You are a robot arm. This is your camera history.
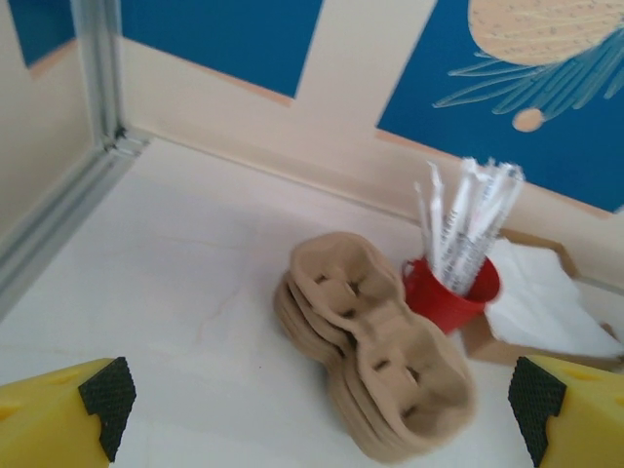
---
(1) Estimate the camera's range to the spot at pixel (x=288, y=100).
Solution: 55.1 centimetres
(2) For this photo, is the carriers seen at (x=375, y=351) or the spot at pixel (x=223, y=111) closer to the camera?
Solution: the carriers seen at (x=375, y=351)
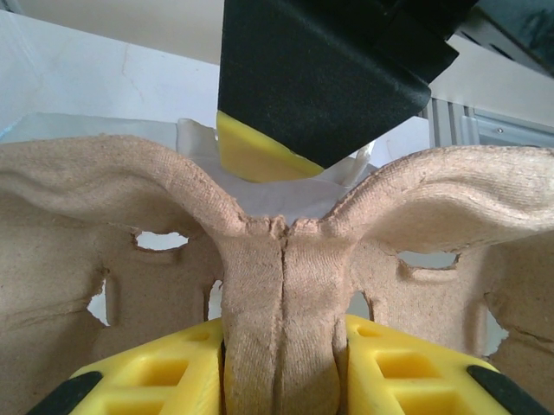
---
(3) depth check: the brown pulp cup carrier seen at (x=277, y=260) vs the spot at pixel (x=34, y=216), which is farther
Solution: the spot at pixel (x=34, y=216)
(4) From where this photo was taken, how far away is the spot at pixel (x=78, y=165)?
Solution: 7.8 centimetres
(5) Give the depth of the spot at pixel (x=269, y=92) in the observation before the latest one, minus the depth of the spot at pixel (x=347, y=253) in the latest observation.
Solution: 47.4 centimetres
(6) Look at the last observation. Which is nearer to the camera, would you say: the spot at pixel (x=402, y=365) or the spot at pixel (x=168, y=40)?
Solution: the spot at pixel (x=402, y=365)
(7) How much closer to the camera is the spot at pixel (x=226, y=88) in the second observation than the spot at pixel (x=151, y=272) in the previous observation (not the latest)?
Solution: 35.8 centimetres
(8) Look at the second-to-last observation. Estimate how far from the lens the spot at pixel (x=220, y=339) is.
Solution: 41.9 centimetres
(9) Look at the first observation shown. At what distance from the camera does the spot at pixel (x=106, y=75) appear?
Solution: 54.3 centimetres
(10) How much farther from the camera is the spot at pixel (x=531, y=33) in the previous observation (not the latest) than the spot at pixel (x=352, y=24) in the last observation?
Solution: 36.7 centimetres
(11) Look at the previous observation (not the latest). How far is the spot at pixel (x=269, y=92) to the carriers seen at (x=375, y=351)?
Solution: 38.5 centimetres
